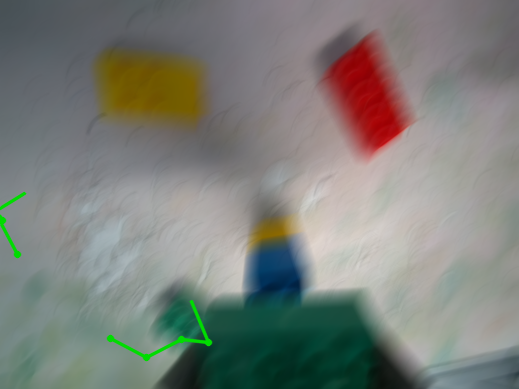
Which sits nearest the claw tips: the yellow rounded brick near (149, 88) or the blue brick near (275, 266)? The blue brick.
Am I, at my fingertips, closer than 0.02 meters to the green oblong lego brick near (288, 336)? No.
